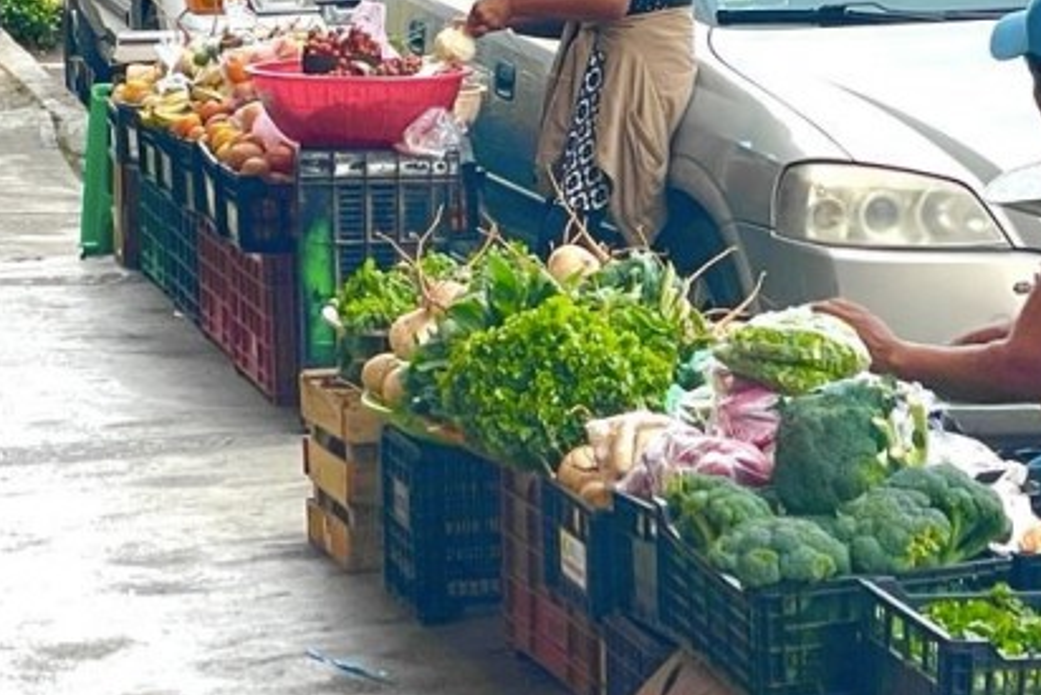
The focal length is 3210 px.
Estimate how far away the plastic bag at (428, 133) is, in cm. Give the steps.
Edges: (403, 133), (464, 133)
True span ~ 17.1 cm
Apparent span = 464 - 403 = 61 px
Depth = focal length * true span / apparent span = 3210 * 17.1 / 61 = 899.9 cm
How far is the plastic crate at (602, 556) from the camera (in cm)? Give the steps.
Edges: (543, 483), (655, 629)
True span ~ 32.5 cm
Apparent span = sqrt((655 - 543)**2 + (629 - 483)**2) = 184 px
Depth = focal length * true span / apparent span = 3210 * 32.5 / 184 = 567.0 cm
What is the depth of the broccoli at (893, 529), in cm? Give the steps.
Edges: (833, 529), (953, 530)
True span ~ 18.8 cm
Apparent span = sqrt((953 - 833)**2 + (530 - 529)**2) = 120 px
Depth = focal length * true span / apparent span = 3210 * 18.8 / 120 = 502.9 cm
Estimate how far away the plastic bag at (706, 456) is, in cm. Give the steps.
Edges: (621, 483), (772, 469)
True span ~ 26.0 cm
Apparent span = sqrt((772 - 621)**2 + (483 - 469)**2) = 152 px
Depth = focal length * true span / apparent span = 3210 * 26.0 / 152 = 549.1 cm
